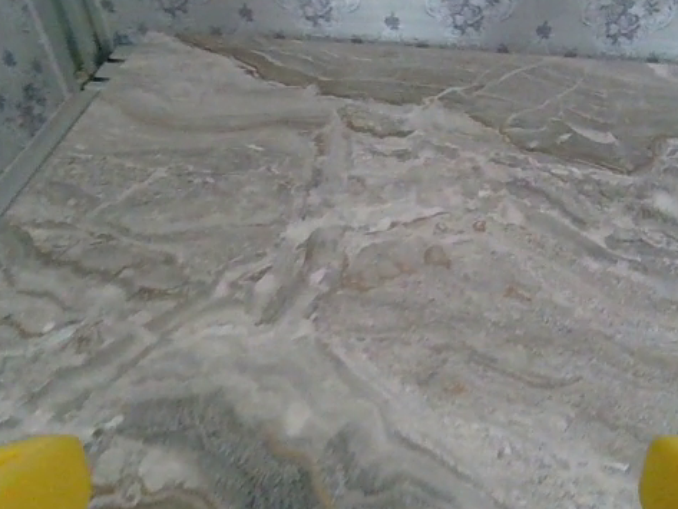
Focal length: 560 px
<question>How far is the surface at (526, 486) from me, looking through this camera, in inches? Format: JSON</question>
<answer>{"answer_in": 8.1}</answer>
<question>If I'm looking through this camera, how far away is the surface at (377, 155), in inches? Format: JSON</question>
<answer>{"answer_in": 13.4}</answer>
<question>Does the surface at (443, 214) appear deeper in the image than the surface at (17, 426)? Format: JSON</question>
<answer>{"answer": true}</answer>
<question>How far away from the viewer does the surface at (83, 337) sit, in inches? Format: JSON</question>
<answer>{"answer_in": 9.9}</answer>
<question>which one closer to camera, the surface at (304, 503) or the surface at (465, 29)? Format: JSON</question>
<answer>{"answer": "surface at (304, 503)"}</answer>
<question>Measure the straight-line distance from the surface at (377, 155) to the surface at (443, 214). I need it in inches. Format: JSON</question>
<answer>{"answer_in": 2.4}</answer>
